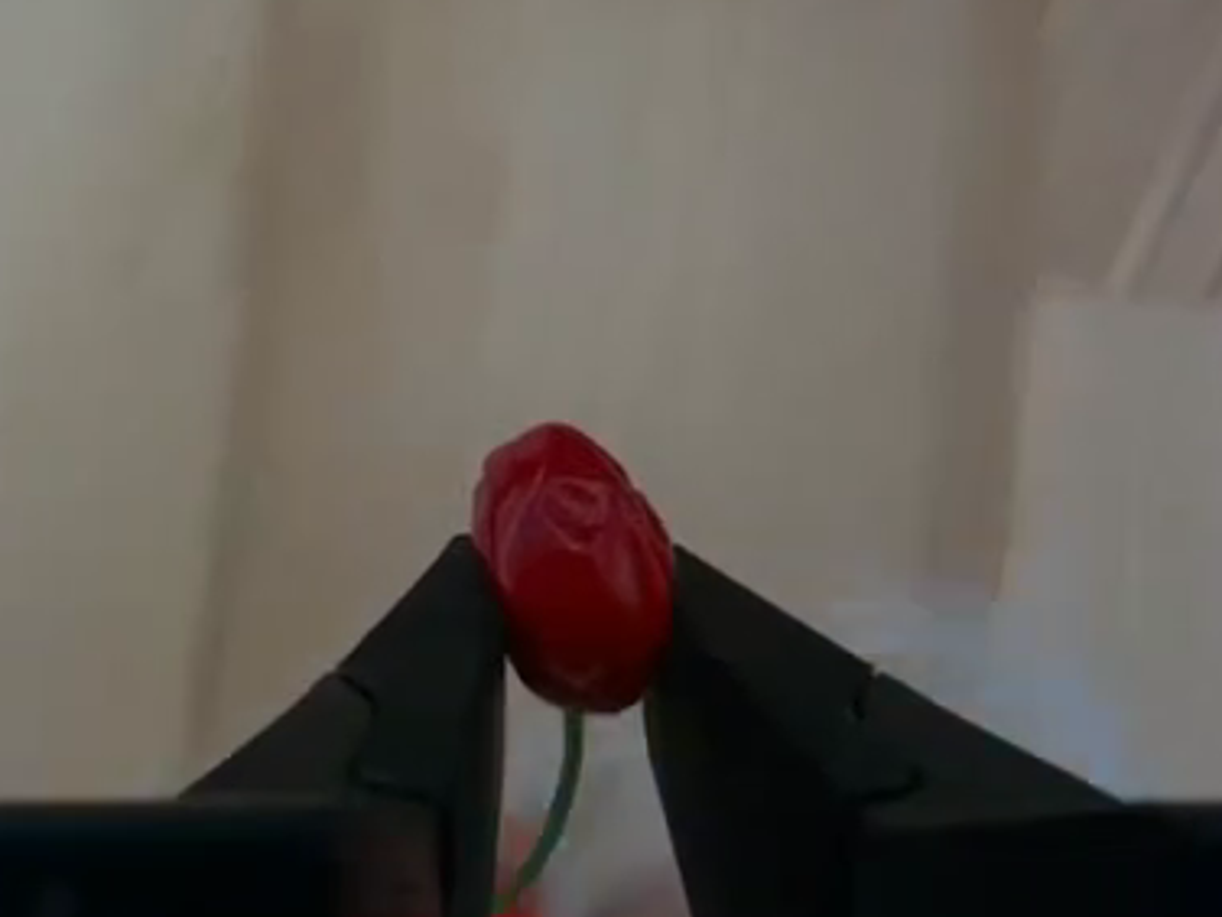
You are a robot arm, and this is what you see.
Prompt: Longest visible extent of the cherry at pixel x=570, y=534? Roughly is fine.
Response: approx. 3cm

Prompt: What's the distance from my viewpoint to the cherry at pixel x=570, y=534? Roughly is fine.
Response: approx. 9cm

